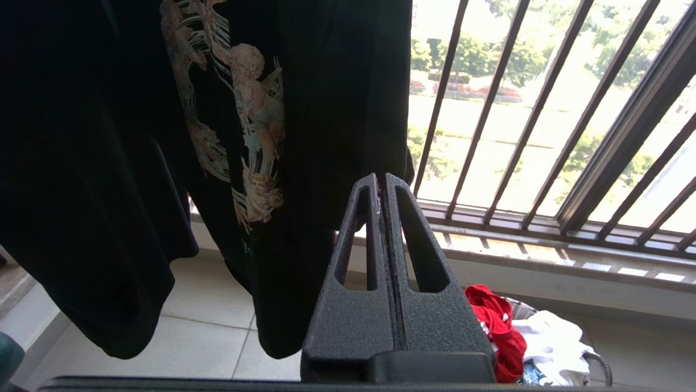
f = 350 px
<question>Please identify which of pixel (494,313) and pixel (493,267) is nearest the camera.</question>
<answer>pixel (494,313)</answer>
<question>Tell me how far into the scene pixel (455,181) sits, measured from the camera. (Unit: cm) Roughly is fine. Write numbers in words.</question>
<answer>one hundred fourteen centimetres</answer>
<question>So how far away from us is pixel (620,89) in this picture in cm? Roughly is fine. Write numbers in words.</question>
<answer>eighty-eight centimetres</answer>
